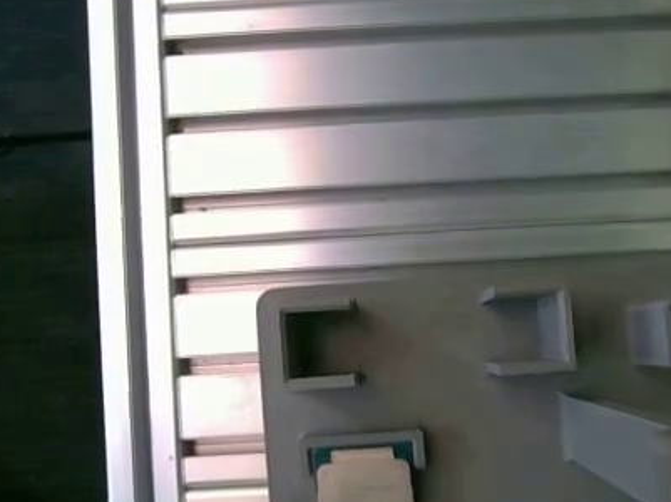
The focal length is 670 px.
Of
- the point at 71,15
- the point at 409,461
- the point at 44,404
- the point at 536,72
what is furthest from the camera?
the point at 71,15

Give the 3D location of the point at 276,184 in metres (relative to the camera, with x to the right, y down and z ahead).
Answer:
(-0.028, -0.032, 0.336)

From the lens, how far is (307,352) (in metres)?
0.32

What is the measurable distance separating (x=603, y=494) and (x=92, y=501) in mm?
1059

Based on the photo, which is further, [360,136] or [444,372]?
[360,136]

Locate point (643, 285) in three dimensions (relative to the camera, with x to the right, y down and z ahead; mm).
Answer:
(149, 16, 311)

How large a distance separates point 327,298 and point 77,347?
1022mm

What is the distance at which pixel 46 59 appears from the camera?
4.199ft

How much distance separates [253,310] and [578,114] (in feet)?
0.61

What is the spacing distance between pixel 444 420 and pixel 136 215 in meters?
0.18

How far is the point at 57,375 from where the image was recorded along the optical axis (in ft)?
3.89

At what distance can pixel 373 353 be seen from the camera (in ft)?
1.03

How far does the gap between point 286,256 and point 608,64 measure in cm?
18.6

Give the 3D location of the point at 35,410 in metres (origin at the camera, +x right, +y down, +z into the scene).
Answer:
(-0.525, 0.282, 1.181)

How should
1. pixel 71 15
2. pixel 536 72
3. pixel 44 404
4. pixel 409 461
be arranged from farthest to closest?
1. pixel 71 15
2. pixel 44 404
3. pixel 536 72
4. pixel 409 461

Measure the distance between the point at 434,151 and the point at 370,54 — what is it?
5.8cm

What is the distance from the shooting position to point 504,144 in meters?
0.33

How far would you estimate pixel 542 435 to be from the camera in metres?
0.30

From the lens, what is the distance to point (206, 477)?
1.053ft

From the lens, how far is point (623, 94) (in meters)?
0.33

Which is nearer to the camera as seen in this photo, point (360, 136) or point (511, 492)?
point (511, 492)

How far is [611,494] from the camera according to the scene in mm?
297

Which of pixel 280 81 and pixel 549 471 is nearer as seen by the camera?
pixel 549 471
